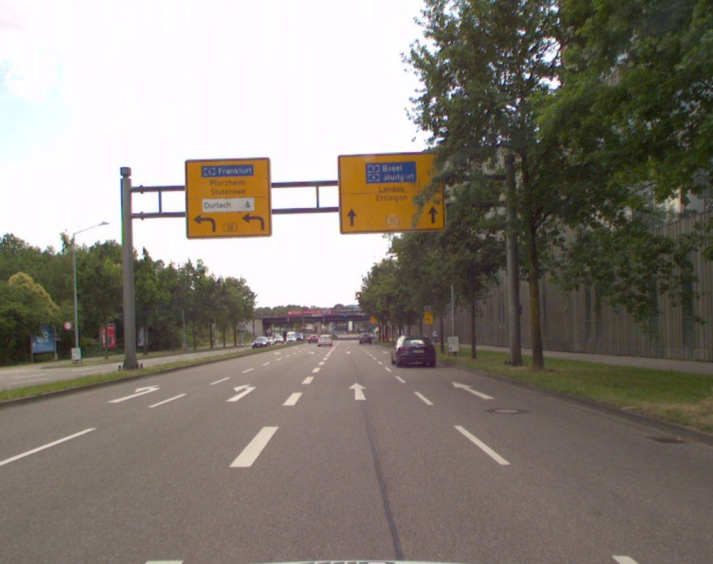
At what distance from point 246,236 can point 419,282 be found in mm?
20590

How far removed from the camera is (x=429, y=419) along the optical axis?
1048 cm

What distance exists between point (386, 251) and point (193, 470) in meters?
36.3

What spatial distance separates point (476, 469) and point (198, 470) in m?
3.10

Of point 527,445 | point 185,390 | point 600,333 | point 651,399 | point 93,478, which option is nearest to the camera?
point 93,478

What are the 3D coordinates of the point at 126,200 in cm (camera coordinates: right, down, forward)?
(-880, -301, 2316)

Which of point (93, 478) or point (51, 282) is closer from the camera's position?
point (93, 478)

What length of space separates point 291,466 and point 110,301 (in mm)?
47714

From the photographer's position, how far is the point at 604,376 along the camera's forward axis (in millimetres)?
17183

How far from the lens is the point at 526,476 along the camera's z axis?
6323 millimetres

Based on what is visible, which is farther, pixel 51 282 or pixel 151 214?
pixel 51 282

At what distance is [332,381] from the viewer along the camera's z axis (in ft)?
63.2

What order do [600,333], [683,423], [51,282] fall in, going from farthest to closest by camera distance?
[51,282], [600,333], [683,423]

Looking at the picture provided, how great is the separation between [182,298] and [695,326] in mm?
56235

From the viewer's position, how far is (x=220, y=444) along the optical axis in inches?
324

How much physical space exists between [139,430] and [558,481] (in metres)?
6.52

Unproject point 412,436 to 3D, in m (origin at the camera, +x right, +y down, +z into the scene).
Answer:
(0.80, 2.22, 8.74)

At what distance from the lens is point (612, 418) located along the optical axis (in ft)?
34.4

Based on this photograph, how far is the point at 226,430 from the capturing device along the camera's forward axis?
935 cm

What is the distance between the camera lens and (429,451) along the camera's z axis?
307 inches

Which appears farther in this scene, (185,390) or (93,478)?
(185,390)

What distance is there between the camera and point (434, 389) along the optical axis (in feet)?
53.1

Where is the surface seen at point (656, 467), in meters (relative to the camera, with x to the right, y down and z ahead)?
(3.30, 2.03, 6.72)
